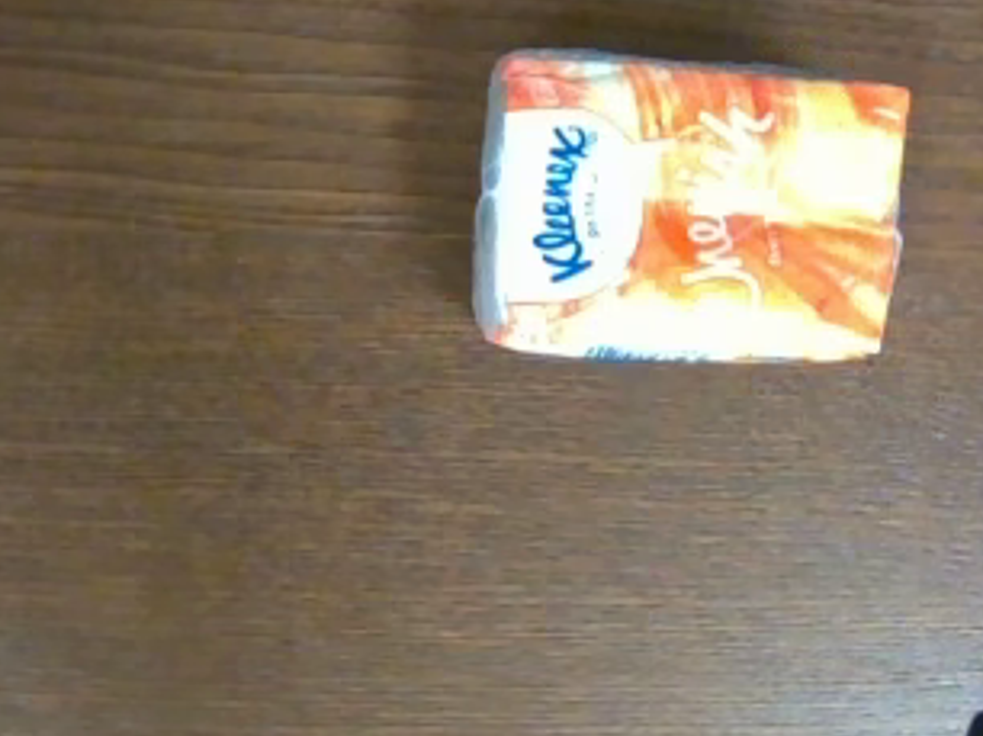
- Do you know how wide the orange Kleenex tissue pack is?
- around 5.2 centimetres
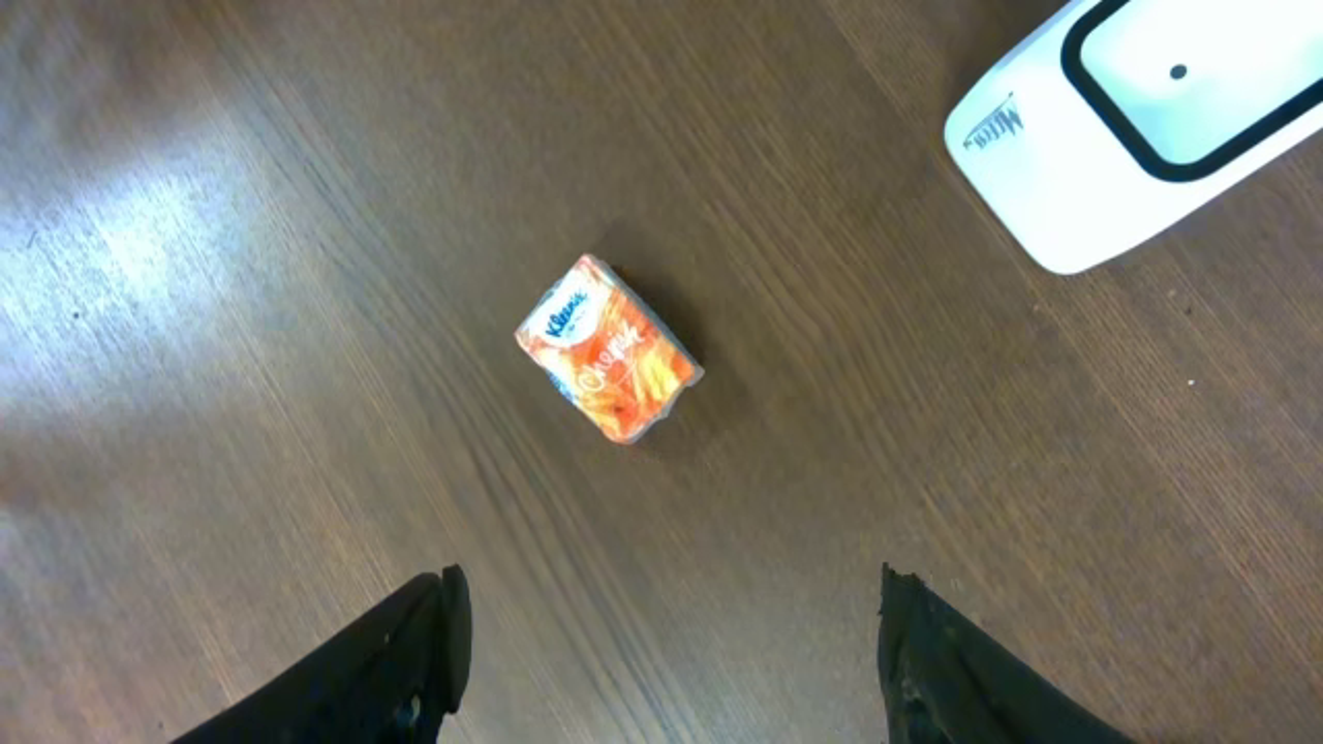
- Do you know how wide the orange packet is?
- around 7.7 centimetres
